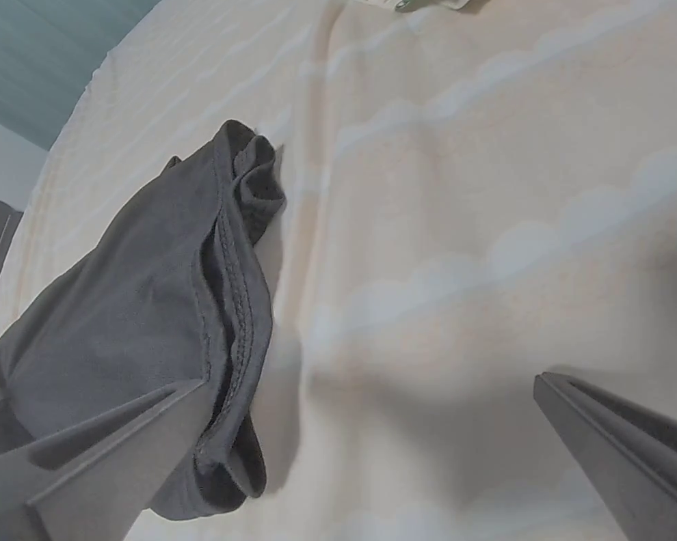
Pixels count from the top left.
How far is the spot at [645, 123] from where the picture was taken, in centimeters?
9.0 cm

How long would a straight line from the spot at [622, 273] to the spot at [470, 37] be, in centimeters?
13.3 cm

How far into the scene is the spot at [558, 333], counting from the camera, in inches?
3.7 in

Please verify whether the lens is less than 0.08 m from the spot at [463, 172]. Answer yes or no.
No

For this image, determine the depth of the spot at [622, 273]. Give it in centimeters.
8.7 cm

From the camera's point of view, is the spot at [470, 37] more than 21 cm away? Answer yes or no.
No

